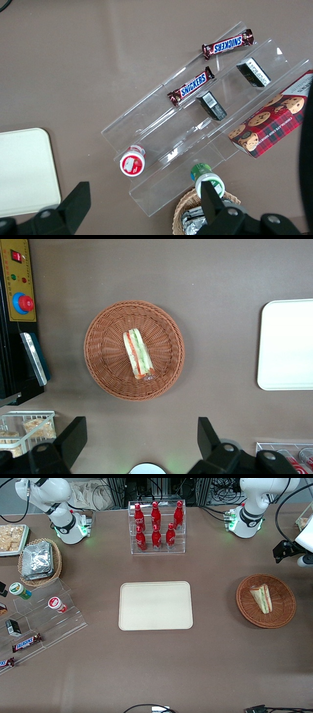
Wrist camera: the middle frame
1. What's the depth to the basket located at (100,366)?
roughly 59.2 centimetres
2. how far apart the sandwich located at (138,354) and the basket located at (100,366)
roughly 14.2 centimetres
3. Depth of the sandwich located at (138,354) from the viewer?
roughly 53.4 centimetres
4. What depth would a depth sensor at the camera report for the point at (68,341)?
roughly 60.7 centimetres
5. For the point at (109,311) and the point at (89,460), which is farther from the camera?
the point at (89,460)
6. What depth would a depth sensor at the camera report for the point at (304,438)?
roughly 61.2 centimetres
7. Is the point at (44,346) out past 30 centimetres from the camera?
yes
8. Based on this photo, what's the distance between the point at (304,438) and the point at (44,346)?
roughly 89.6 centimetres
